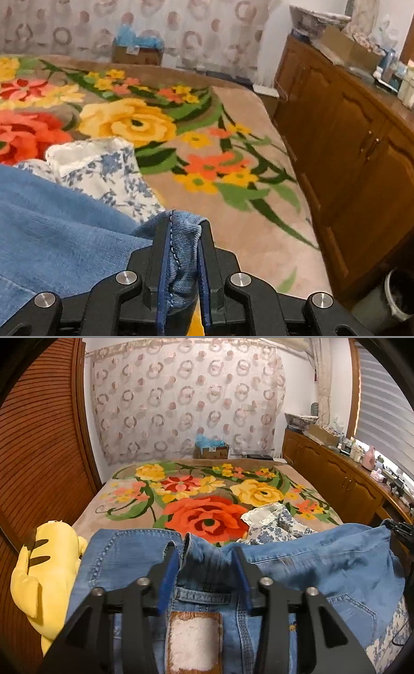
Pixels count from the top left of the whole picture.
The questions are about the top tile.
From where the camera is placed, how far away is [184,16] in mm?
1565

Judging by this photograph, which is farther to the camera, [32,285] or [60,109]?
[60,109]

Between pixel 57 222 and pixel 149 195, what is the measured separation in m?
0.401

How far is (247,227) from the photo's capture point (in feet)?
1.854

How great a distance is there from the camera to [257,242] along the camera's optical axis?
0.539m

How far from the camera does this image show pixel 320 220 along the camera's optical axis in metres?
1.241

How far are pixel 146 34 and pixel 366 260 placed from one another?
1.799 metres

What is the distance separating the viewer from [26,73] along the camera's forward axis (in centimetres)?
87.9

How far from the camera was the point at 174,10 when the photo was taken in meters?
1.532

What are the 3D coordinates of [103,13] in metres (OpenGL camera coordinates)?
(-0.679, 1.042, -1.469)

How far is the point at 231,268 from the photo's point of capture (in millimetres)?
82

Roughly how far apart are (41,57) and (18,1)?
900 millimetres

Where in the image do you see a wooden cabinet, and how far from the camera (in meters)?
(363, 153), 0.995 meters

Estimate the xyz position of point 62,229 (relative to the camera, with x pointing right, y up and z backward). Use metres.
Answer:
(-0.081, -0.035, -0.132)

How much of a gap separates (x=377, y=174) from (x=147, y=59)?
1.384 meters

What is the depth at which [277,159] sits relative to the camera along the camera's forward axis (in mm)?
817

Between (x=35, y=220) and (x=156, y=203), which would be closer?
(x=35, y=220)

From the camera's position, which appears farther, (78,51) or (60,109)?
(78,51)
